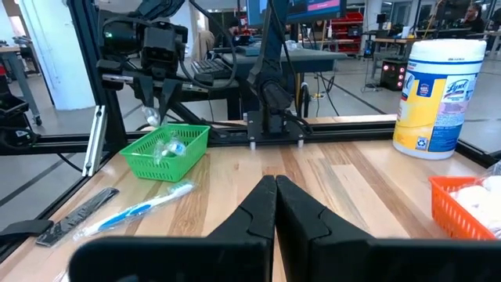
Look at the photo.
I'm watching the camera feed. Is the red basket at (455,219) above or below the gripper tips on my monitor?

Below

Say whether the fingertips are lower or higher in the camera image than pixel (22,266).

Higher

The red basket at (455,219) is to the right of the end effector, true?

Yes

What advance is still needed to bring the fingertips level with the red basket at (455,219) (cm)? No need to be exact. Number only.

15

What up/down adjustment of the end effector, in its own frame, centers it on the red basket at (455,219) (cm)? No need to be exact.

down by 13

